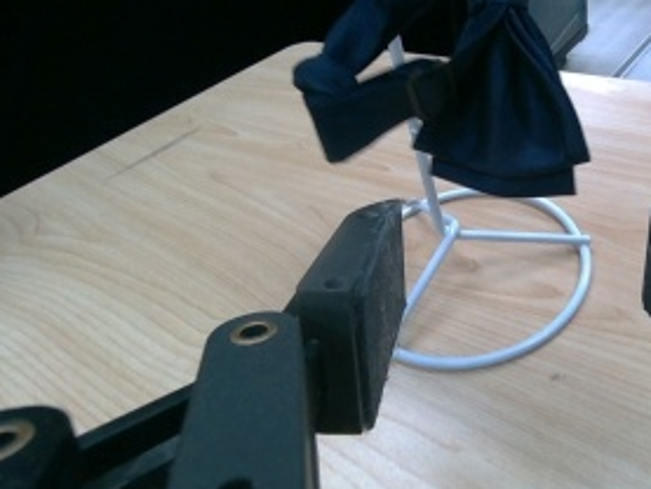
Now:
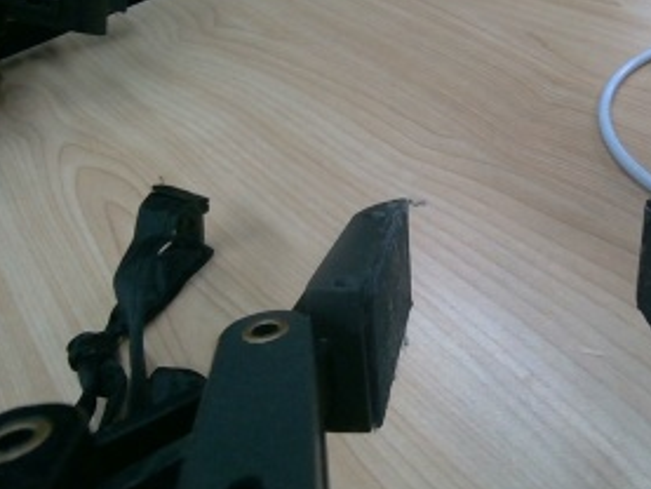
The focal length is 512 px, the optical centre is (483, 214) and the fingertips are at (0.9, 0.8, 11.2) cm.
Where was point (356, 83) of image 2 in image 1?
[155, 277]
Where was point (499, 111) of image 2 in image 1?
[271, 288]
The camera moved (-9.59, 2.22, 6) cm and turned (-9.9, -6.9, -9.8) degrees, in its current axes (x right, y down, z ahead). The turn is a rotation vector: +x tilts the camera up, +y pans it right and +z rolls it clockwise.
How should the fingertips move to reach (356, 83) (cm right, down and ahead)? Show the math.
Match in image 1: (155, 277)
Lens distortion: small
Without the rotation = (155, 277) rotated by (9.9, 6.9, 9.8) degrees = (237, 139)
Parallax in x = 237 - 356 = -119 px
Pixels from centre = 237 - 483 = -246 px
Depth = (focal length × move right - pixels from centre × move ahead) / parallax = (512 × (-9.59) - (-246) × 6) / (-119) = (-4910.08 - (-1476)) / (-119) = -3434.08 / (-119) = 28.9 cm
Right of the camera = (x - centre x) × depth / focal length = (356 - 483) × 28.9 / 512 = -7.2 cm
Down from the camera = (y - centre y) × depth / focal length = (83 - 214) × 28.9 / 512 = -7.4 cm
From the fingertips = (right, down, depth) - fingertips = (-7.2, -7.4, 28.9) - (0.9, 0.8, 11.2) = (-8.1, -8.2, 17.7) cm
If I closed now, would that point be between the fingertips? no
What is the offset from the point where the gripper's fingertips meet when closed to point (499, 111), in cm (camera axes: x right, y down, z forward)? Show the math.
Match in image 1: (271, 288)
Lens distortion: small
Without the rotation = (271, 288) rotated by (9.9, 6.9, 9.8) degrees = (339, 168)
Parallax in x = 339 - 499 = -160 px
Pixels from centre = 339 - 483 = -144 px
Depth = (focal length × move right - pixels from centre × move ahead) / parallax = (512 × (-9.59) - (-144) × 6) / (-160) = (-4910.08 - (-864)) / (-160) = -4046.08 / (-160) = 25.3 cm
Right of the camera = (x - centre x) × depth / focal length = (499 - 483) × 25.3 / 512 = 0.8 cm
Down from the camera = (y - centre y) × depth / focal length = (111 - 214) × 25.3 / 512 = -5.1 cm
From the fingertips = (right, down, depth) - fingertips = (0.8, -5.1, 25.3) - (0.9, 0.8, 11.2) = (-0.1, -5.9, 14.1) cm
If I closed now, would that point be between the fingertips? no
